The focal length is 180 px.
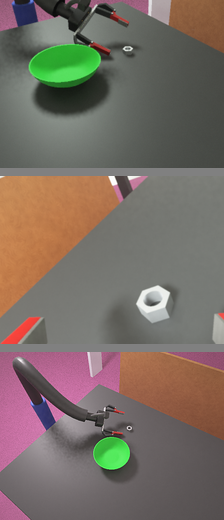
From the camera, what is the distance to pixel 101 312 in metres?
0.18

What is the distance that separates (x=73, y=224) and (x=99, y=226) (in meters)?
0.36

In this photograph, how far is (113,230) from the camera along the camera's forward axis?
0.35 m

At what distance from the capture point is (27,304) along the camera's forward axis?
0.26 metres

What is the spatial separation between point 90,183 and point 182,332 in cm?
79.6

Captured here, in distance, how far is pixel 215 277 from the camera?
0.15 meters

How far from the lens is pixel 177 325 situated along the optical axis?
0.446ft

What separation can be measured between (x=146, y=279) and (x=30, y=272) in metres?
0.50

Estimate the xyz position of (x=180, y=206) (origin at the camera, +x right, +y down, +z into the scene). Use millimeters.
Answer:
(119, -93, 307)

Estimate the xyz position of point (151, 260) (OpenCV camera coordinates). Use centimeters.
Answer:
(4.8, 0.1, 21.7)

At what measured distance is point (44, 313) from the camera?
0.23m

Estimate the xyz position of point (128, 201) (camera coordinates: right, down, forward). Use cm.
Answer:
(4.1, -15.0, 46.6)

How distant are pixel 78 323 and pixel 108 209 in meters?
0.78

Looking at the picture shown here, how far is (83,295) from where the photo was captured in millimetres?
220

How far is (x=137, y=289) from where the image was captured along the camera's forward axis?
0.19 m

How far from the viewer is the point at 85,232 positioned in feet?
2.57

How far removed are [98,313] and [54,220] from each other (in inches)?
21.95
